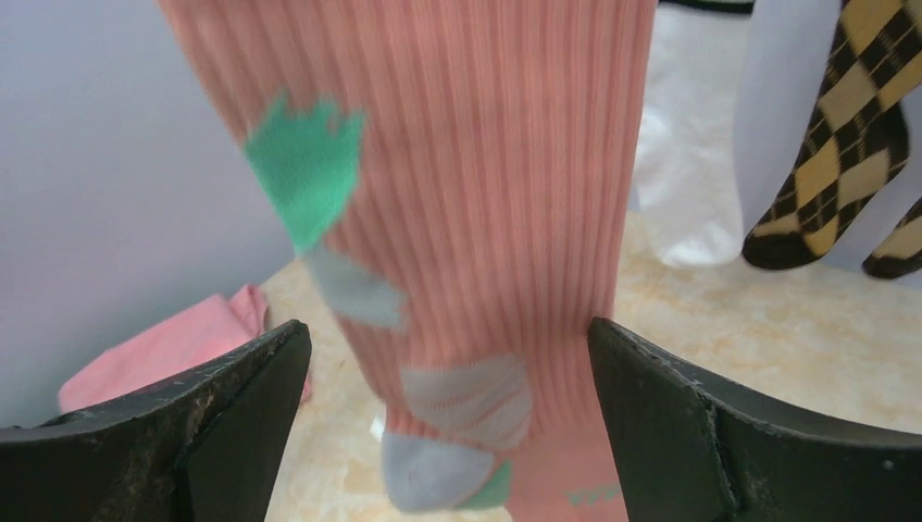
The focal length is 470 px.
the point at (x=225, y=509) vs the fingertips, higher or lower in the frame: Lower
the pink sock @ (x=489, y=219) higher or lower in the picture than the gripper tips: Higher
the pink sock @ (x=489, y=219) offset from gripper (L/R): Right by 1.1 cm
